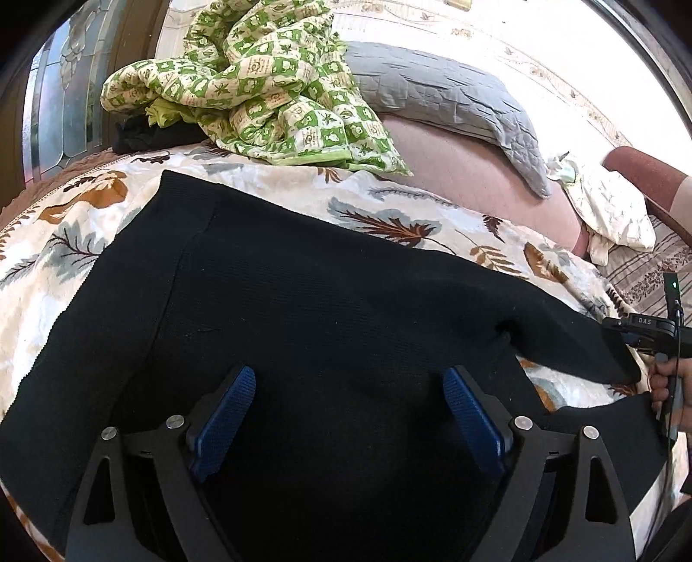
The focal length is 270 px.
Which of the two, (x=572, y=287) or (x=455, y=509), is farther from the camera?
(x=572, y=287)

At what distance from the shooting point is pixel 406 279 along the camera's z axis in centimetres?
17.1

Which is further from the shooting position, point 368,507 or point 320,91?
point 320,91

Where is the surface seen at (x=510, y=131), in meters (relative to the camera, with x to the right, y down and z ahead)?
(0.365, -0.370, 0.439)

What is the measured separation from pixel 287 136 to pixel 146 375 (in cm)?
41.0

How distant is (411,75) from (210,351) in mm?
614

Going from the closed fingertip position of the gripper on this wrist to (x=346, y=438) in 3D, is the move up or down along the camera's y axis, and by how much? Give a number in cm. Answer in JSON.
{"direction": "down", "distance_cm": 2.9}

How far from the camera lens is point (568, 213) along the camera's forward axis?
53.8 cm

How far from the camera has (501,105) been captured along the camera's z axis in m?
0.413

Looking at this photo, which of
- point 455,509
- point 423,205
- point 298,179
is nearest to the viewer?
point 455,509

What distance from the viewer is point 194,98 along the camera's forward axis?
29.7 centimetres

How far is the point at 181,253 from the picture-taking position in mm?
146

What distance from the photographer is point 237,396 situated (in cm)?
9.3

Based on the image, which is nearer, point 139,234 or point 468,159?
point 139,234

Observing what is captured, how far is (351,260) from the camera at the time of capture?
0.560 ft

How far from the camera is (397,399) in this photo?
0.124 metres

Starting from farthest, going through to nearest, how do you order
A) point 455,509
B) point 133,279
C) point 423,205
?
1. point 423,205
2. point 133,279
3. point 455,509

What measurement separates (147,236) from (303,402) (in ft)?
0.517

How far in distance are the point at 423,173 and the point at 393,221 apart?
298mm

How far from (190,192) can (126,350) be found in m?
0.142

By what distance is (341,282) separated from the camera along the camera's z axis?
15.7 centimetres

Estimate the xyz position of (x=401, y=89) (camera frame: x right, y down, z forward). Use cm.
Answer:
(11.3, -43.4, 43.6)

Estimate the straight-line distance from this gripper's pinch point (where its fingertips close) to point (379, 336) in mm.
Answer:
25

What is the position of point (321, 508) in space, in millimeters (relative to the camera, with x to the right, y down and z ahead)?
(-11, 89, 86)

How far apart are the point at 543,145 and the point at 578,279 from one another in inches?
20.90

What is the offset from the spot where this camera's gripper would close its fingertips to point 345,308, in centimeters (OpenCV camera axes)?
(-0.1, -2.8, 1.6)

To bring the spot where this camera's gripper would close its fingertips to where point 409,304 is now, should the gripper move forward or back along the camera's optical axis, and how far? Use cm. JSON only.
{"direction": "forward", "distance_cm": 3.1}
